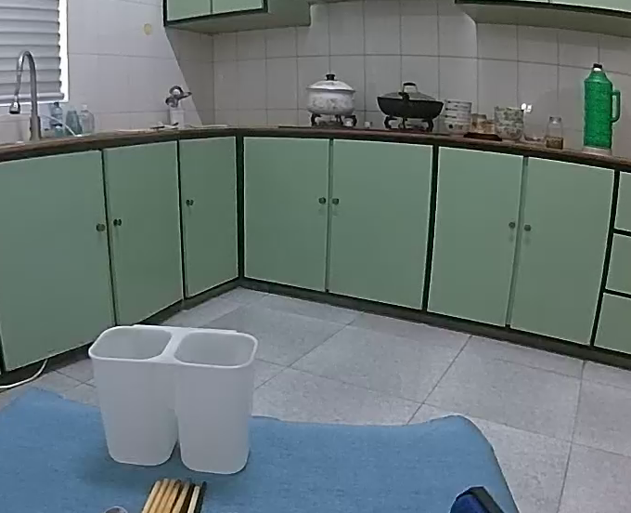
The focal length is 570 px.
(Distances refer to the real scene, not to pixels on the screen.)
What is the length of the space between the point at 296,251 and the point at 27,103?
1.381m

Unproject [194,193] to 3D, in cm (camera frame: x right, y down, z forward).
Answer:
(-51.7, -27.6, 242.5)

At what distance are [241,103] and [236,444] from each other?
295.3 centimetres

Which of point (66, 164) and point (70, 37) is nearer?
point (66, 164)

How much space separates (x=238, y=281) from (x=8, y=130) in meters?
1.349

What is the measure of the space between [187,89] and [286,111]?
565mm

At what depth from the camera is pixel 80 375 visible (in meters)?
1.772

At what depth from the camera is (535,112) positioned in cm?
253.1

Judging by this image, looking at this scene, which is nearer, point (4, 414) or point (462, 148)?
point (4, 414)

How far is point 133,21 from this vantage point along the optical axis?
2.648 meters

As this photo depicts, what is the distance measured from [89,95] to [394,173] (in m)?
1.439

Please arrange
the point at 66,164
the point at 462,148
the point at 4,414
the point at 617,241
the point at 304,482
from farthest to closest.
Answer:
1. the point at 462,148
2. the point at 617,241
3. the point at 66,164
4. the point at 4,414
5. the point at 304,482

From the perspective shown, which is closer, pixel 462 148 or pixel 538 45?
pixel 462 148

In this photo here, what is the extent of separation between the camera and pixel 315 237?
2.602m

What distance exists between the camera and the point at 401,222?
239.0cm

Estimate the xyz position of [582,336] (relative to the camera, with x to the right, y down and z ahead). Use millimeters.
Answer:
(1085, 286, 2107)

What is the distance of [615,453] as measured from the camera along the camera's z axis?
1449mm

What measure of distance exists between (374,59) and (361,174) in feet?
2.595

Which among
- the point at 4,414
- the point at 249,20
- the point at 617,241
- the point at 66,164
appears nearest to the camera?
the point at 4,414

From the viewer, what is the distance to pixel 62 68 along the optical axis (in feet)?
7.601

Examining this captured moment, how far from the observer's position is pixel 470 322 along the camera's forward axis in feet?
7.655

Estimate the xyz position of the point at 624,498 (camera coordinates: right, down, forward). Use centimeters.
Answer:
(84.5, 58.9, 124.6)

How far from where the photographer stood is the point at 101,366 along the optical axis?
1.576 feet
